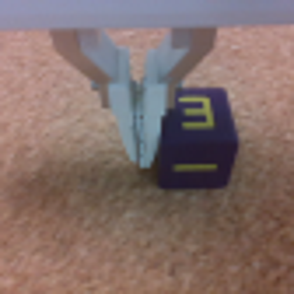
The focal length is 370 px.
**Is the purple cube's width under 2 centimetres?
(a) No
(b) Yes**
(a)

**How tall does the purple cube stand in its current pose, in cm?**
3 centimetres

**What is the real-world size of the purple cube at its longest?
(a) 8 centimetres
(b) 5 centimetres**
(b)

